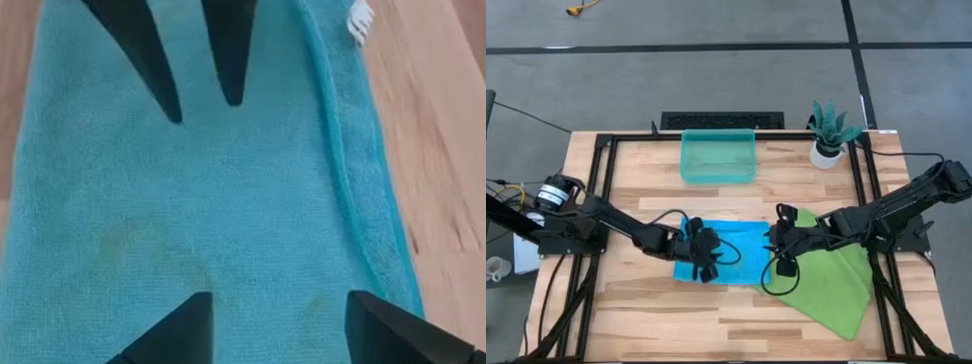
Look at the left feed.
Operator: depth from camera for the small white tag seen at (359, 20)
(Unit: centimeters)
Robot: approximately 32.1 cm
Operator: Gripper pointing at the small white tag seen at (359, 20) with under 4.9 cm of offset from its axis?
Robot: no
